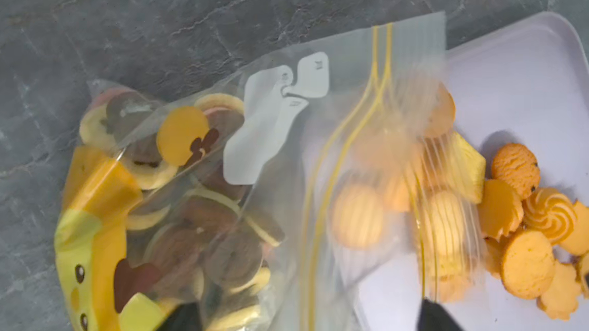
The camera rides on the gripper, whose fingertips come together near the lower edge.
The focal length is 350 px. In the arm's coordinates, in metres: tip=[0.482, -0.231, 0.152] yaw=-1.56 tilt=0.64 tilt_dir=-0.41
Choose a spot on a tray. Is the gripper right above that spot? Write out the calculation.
Tray: pixel (518, 77)
Where the gripper would land: (262, 261)
Error right in the image ≈ 0.225 m
Error up in the image ≈ 0.112 m
Image right, in the arm's axes = (cos(yaw), sin(yaw)) = (cos(-1.56), sin(-1.56)) = (0.011, -1.000)
Image up, in the arm's axes = (-sin(yaw), cos(yaw)) = (1.000, 0.011)
Move = error right · image right + error up · image up = 0.225 · (0.011, -1.000) + 0.112 · (1.000, 0.011) = (0.114, -0.224) m
Target = tip + move = (0.482, -0.231) + (0.114, -0.224) = (0.596, -0.455) m
Length of the move = √(0.114² + (-0.224)²) = 0.251 m
Lined up (within 0.02 m)? 0.251 ≥ 0.02, so no
